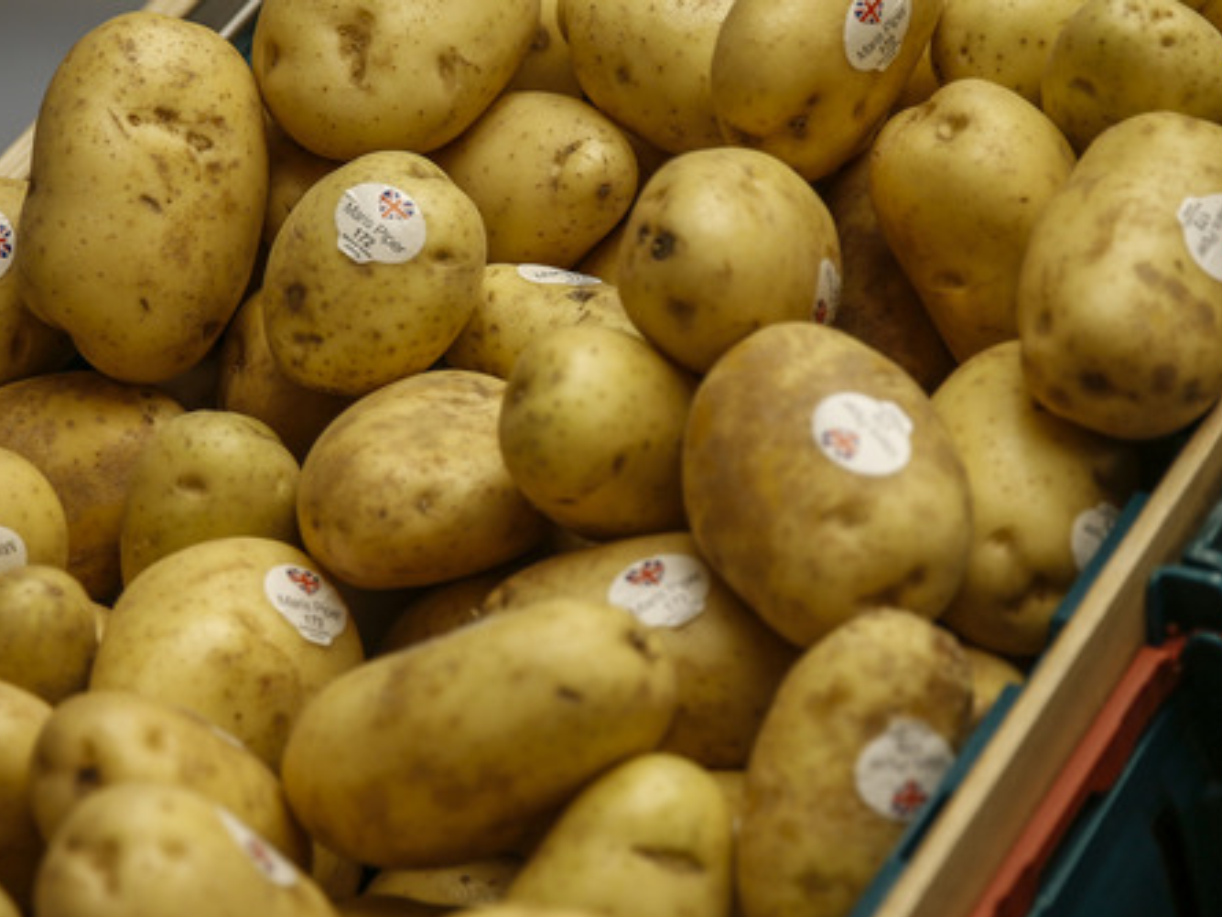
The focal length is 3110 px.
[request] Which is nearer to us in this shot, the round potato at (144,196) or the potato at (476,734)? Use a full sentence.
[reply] Between the potato at (476,734) and the round potato at (144,196), the nearer to the camera turns out to be the potato.
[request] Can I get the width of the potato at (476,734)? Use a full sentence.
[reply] The potato at (476,734) is roughly 53 millimeters across.
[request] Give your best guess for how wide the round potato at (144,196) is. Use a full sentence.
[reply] The span of the round potato at (144,196) from edge to edge is 70 millimeters.
